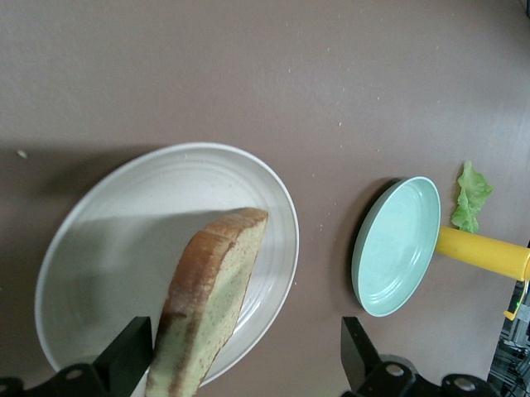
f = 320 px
### Describe the move, relative to the hand, that would put the fingertips at the bread. Answer in a sentence.
It's 1.7 centimeters left, 2.3 centimeters up and 1.7 centimeters back.

### Determine if the end effector, advanced 60 centimeters along its pointing direction, would still be short of the plate at (398, 231).
nope

### what's the side-to-side gap from the fingers to the plate at (398, 231)
Tell me briefly.
From here, 20.2 centimeters right.

